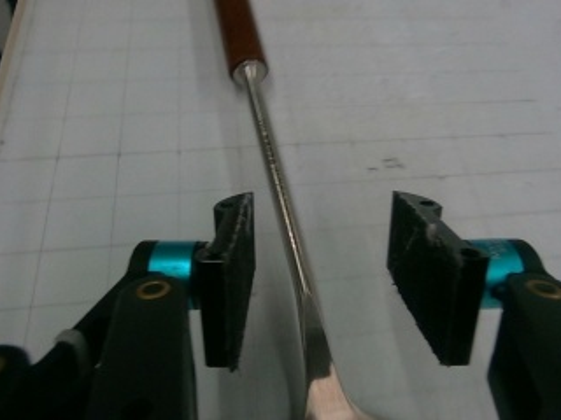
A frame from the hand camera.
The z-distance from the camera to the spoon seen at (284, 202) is 14.8 cm.
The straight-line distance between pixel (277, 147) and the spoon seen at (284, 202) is 2.6 cm.
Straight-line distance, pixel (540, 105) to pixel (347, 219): 11.8 cm.
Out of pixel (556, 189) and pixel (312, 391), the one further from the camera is pixel (556, 189).
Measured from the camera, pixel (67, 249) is 13.4 cm away.
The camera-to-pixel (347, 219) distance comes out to 14.7 cm.
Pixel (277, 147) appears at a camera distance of 15.9 cm.
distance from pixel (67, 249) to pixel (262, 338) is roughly 7.5 cm
